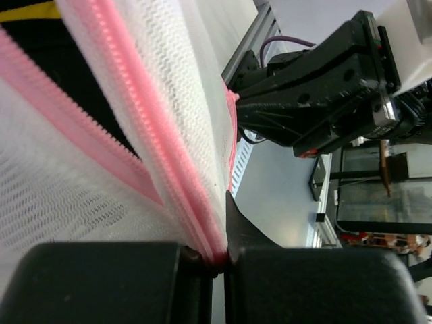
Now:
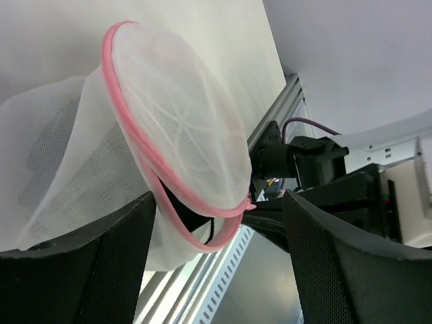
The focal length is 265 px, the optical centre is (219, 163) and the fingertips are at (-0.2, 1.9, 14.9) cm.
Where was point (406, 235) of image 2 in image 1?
[402, 76]
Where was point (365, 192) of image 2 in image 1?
[353, 37]
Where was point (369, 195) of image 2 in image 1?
[358, 41]
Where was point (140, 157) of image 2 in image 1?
out of view
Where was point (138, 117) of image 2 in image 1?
out of view
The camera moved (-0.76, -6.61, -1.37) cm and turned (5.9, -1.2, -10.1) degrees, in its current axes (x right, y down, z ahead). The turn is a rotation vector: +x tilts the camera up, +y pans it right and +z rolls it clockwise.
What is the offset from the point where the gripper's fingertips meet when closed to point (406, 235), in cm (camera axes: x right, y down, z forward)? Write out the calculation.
Match in image 1: (402, 76)
Lens distortion: small
Without the rotation = (402, 76) rotated by (-5.9, 1.2, 10.1) degrees = (416, 137)
Shift in y = 137 - 235 = -98 px
Pixels from centre = 137 - 163 = -26 px
Depth = (focal length * move down - pixels from centre * move ahead) / shift = (265 * (-6.61) - (-26) * (-1.37)) / (-98) = (-1751.65 - 35.62) / (-98) = -1787.27 / (-98) = 18.2 cm
Right of the camera ~ 13.0 cm
Down from the camera ~ 5.0 cm
Offset = (right, down, depth) - fingertips = (13.0, 5.0, 18.2) - (-0.2, 1.9, 14.9) = (13.2, 3.1, 3.3) cm
Would closing now pinch that exact spot? no
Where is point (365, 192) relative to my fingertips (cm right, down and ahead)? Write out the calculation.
Match in image 1: (353, 37)
Lens distortion: small
Without the rotation = (353, 37) rotated by (-5.9, 1.2, 10.1) degrees = (372, 92)
Shift in y = 92 - 192 = -100 px
Pixels from centre = 92 - 163 = -71 px
Depth = (focal length * move down - pixels from centre * move ahead) / shift = (265 * (-6.61) - (-71) * (-1.37)) / (-100) = (-1751.65 - 97.27) / (-100) = -1848.92 / (-100) = 18.5 cm
Right of the camera = (x - centre x) * depth / focal length = (365 - 219) * 18.5 / 265 = 10.2 cm
Down from the camera = (y - centre y) * depth / focal length = (192 - 163) * 18.5 / 265 = 2.0 cm
Offset = (right, down, depth) - fingertips = (10.2, 2.0, 18.5) - (-0.2, 1.9, 14.9) = (10.4, 0.1, 3.6) cm
Would closing now pinch that exact spot? no
